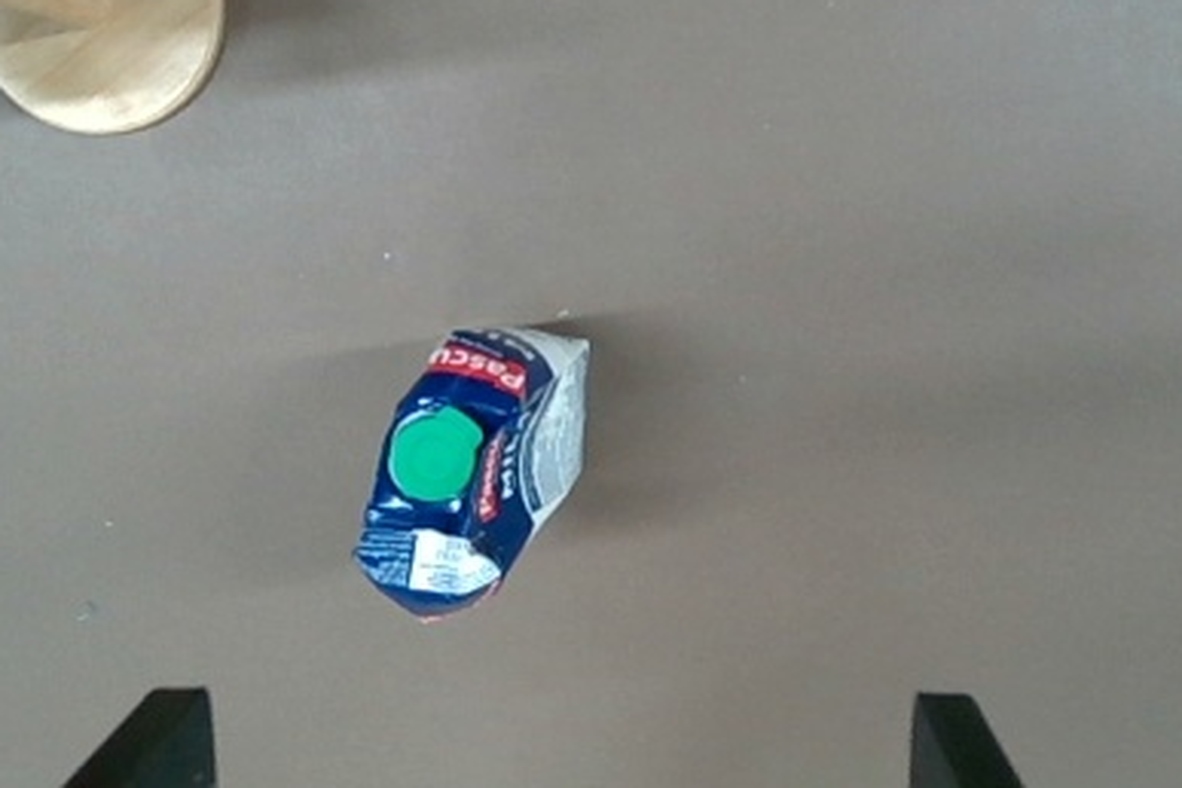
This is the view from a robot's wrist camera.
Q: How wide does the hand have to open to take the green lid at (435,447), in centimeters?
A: ~3.2 cm
